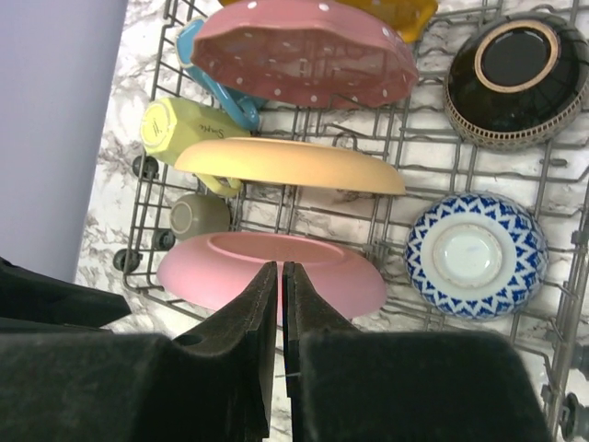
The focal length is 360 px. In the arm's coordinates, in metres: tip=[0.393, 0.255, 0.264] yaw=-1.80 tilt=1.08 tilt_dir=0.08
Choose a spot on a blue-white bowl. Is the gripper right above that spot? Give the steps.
Blue-white bowl: at (477, 249)
Spot straight below the gripper: (405, 268)
Offset right in the image: about 0.060 m
Offset up in the image: about 0.013 m
Image right, in the arm's axes = (cos(yaw), sin(yaw)) = (cos(-1.80), sin(-1.80)) = (-0.227, -0.974)
Image up, in the arm's axes = (-sin(yaw), cos(yaw)) = (0.974, -0.227)
Move = offset right * image right + offset up * image up = 0.060 * (-0.227, -0.974) + 0.013 * (0.974, -0.227) = (-0.001, -0.061) m
Target = tip + move = (0.393, 0.255) + (-0.001, -0.061) = (0.392, 0.194) m
Length of the move = sqrt((-0.001)^2 + (-0.061)^2) = 0.061 m
Lined up (within 0.02 m)? 0.061 >= 0.02, so no
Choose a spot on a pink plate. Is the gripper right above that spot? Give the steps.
Pink plate: at (297, 52)
Spot straight below the gripper: (405, 268)
Offset right in the image: about -0.060 m
Offset up in the image: about 0.182 m
Image right, in the arm's axes = (cos(yaw), sin(yaw)) = (cos(-1.80), sin(-1.80)) = (-0.227, -0.974)
Image up, in the arm's axes = (-sin(yaw), cos(yaw)) = (0.974, -0.227)
Move = offset right * image right + offset up * image up = -0.060 * (-0.227, -0.974) + 0.182 * (0.974, -0.227) = (0.191, 0.017) m
Target = tip + move = (0.393, 0.255) + (0.191, 0.017) = (0.584, 0.272) m
Length of the move = sqrt(0.191^2 + 0.017^2) = 0.192 m
Lined up (within 0.02 m)? 0.192 >= 0.02, so no
